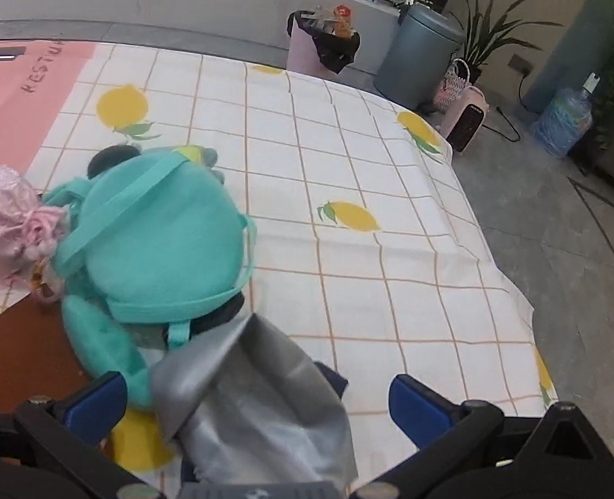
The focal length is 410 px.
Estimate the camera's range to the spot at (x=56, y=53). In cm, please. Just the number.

32.2

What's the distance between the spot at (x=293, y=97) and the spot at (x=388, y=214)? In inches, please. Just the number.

6.5

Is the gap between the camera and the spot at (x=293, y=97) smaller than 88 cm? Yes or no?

Yes

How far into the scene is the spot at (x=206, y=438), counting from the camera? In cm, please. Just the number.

14.4

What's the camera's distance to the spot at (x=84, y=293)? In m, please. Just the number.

0.188

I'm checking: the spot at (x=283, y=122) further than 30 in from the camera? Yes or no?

No

